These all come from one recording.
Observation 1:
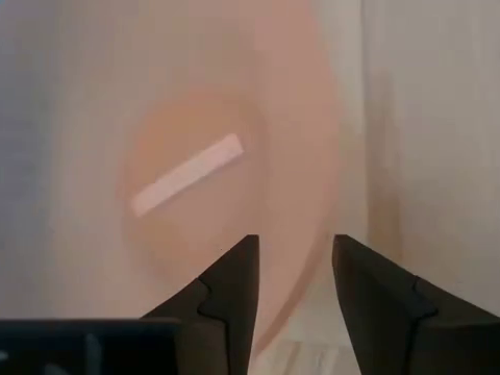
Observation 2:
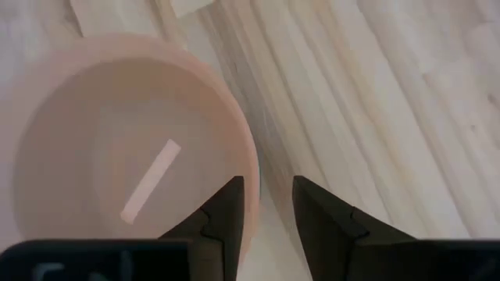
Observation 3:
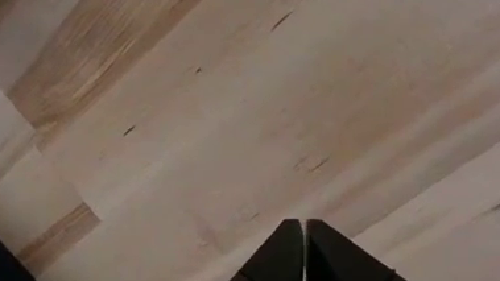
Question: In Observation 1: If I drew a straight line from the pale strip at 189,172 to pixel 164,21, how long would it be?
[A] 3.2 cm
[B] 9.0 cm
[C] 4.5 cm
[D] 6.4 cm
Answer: B

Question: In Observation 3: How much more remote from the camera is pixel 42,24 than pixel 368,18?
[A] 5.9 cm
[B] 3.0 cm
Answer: B

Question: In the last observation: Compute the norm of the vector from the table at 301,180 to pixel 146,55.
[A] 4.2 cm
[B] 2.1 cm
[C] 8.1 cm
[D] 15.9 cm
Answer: C

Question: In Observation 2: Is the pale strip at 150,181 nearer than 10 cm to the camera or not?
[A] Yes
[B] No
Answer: B

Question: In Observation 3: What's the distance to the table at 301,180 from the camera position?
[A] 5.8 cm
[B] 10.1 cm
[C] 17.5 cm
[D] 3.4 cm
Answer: C

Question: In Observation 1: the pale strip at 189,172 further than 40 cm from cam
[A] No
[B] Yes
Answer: A

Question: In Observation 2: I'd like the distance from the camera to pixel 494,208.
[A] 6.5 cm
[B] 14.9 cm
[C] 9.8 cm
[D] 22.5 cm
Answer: D

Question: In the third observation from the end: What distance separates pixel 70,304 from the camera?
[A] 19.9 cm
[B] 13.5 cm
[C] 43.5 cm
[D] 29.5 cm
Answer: A

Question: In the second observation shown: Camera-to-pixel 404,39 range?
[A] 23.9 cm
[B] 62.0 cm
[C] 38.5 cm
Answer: A

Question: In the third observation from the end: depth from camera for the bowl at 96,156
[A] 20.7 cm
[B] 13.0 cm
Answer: A

